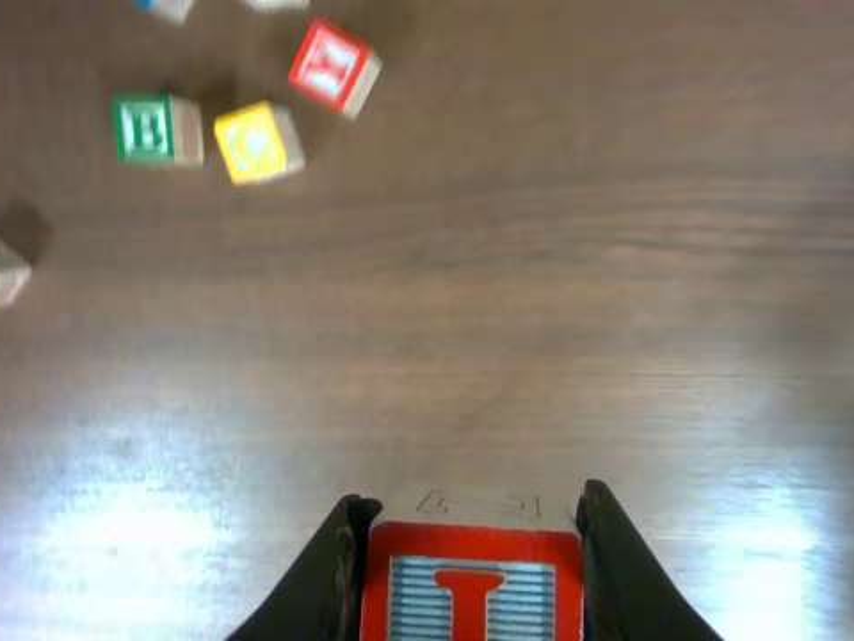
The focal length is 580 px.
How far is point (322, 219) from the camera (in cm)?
32.0
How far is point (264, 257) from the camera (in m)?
0.327
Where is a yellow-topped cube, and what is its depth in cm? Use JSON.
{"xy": [255, 132], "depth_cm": 28.2}
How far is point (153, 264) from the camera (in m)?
0.333
